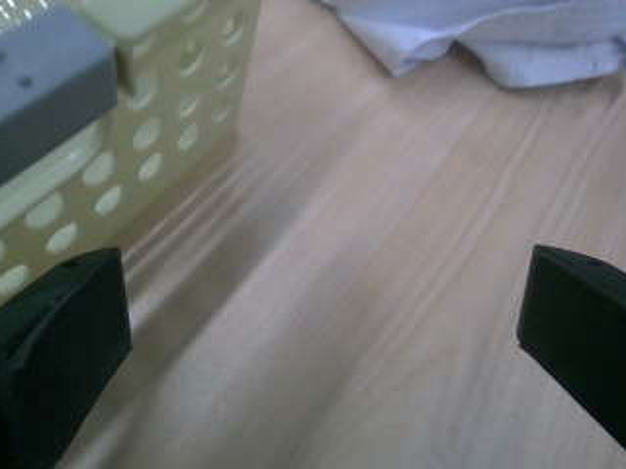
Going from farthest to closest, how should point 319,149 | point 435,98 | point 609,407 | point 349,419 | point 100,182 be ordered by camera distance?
point 435,98 > point 319,149 > point 349,419 > point 100,182 > point 609,407

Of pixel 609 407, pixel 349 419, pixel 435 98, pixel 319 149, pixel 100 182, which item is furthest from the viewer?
pixel 435 98

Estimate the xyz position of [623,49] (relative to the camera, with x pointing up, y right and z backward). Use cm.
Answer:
(8.4, 14.0, -20.3)

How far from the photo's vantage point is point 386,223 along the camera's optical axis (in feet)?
0.51

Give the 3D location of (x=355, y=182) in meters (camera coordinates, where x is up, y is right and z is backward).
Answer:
(0.019, 0.015, -0.159)

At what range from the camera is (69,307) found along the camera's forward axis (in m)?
0.07

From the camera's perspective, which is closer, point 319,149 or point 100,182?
point 100,182

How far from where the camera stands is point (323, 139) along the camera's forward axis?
164mm

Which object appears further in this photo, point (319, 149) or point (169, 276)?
point (319, 149)

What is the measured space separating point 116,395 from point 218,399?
0.088 ft

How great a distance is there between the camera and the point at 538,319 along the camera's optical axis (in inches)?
3.58

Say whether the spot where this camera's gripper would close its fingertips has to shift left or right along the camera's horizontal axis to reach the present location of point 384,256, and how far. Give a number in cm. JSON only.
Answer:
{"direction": "right", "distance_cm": 2.2}

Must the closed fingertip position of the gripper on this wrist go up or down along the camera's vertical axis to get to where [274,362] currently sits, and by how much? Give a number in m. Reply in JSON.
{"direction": "down", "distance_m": 0.031}

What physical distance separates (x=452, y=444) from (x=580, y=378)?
5.7 centimetres

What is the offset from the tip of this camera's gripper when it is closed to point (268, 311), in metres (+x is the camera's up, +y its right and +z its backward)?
(-0.017, -0.015, -0.016)

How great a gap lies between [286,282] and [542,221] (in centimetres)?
10.8

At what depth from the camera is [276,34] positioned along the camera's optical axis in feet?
0.60

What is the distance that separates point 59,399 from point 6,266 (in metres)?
0.04

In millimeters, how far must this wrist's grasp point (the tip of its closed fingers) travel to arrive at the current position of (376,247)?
41

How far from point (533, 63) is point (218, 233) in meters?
0.16

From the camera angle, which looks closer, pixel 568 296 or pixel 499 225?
pixel 568 296

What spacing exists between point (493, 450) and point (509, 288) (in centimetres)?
5.5

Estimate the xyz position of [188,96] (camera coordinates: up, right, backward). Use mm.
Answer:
(36, -32, -107)

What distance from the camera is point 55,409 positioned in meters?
0.06

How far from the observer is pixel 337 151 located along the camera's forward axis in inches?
6.42

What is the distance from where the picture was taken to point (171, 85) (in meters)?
0.10

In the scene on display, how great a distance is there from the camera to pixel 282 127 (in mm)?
161
